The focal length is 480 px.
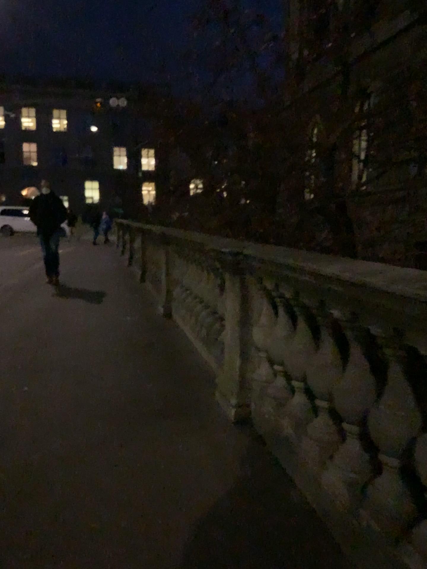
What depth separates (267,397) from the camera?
2.65 metres

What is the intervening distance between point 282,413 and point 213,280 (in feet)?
5.92

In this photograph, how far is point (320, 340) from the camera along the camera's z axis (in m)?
2.14

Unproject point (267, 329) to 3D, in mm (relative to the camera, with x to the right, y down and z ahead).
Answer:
(304, 284, 2676)

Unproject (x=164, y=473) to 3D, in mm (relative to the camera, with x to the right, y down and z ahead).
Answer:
(-235, 955, 2334)

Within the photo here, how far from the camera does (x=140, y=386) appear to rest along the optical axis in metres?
3.46

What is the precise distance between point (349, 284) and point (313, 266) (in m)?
0.25

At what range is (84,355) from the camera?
4180 millimetres

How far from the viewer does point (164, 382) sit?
354 centimetres

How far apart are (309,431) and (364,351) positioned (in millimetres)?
613

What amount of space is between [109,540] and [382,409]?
3.84 ft

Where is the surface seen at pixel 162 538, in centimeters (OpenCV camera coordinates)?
(-20, 102, 188)

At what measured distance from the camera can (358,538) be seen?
1.68 metres

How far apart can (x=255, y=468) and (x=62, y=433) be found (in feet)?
3.83

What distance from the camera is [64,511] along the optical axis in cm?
206

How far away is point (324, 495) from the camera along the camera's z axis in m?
1.90

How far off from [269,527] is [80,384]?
2012 mm

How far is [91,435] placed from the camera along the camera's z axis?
2730 millimetres
